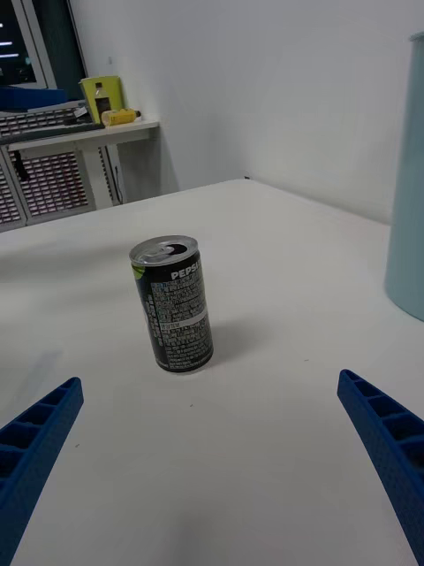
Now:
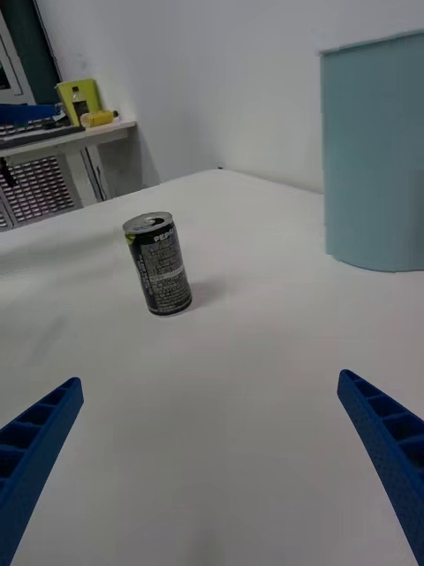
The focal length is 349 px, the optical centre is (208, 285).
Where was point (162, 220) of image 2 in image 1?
[184, 249]
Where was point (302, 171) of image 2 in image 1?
[346, 190]
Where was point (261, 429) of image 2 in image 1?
out of view
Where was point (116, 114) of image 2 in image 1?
[138, 114]
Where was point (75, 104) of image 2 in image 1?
[97, 101]
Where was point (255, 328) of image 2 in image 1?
[301, 410]
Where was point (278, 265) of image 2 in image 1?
[325, 311]
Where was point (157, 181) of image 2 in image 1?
[176, 188]
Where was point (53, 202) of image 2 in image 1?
[68, 199]
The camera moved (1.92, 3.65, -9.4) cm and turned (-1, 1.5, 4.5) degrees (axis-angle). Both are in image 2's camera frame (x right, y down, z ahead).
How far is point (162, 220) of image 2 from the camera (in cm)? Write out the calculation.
Same point in image 1: (184, 249)
Lens distortion: small
With the camera's turn undone = (184, 249) rotated by (1, -1.5, -4.5) degrees = (172, 245)
Parallax in y = 245 - 220 = 25 px
Pixels from centre = 245 - 285 = -40 px
Depth = (focal length · move down - pixels from centre · move ahead) / parallax = (349 · 3.65 - (-40) · (-9.4)) / 25 = (1273.85 - 376) / 25 = 897.85 / 25 = 35.9 cm
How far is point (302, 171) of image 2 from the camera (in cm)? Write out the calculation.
Same point in image 1: (346, 190)
Lens distortion: small
With the camera's turn undone = (346, 190) rotated by (1, -1.5, -4.5) degrees = (328, 174)
Parallax in x = 328 - 302 = 26 px
Pixels from centre = 328 - 208 = 120 px
Depth = (focal length · move right - pixels from centre · move ahead) / parallax = (349 · 1.92 - 120 · (-9.4)) / 26 = (670.08 - (-1128)) / 26 = 1798.08 / 26 = 69.2 cm
